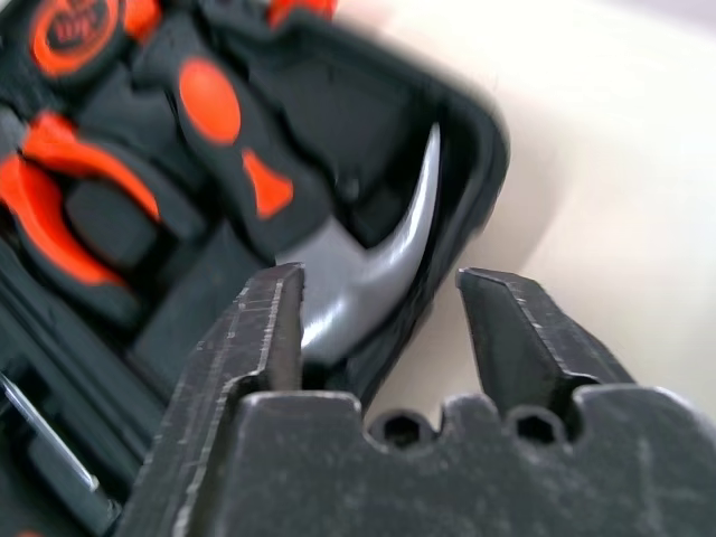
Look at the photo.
> Compute the norm of the vector from the surface at (559, 349) to the surface at (686, 345). In mm, please.
Around 89 millimeters.
> For this image, determine the depth of the surface at (559, 349). In mm, please.
I'd say 64 millimeters.
> Measured from the camera, is the surface at (49, 153) farther than the surface at (71, 332)?
Yes.
> Can you estimate how far the surface at (49, 153) is from the surface at (190, 314) (mm)?
Approximately 88 millimeters.
> Roughly how far is the surface at (71, 332) from the surface at (21, 499) in the actual scene (mm)?
Straight line: 50 millimeters.
> What depth would a depth sensor at the camera report for the surface at (686, 345) (mm)?
Approximately 125 millimeters.
> How far from the camera would you say the surface at (21, 499) is (mm)?
Estimated at 131 millimeters.
> Compute the depth of the surface at (190, 314) in camera coordinates. In mm, please.
Roughly 140 millimeters.
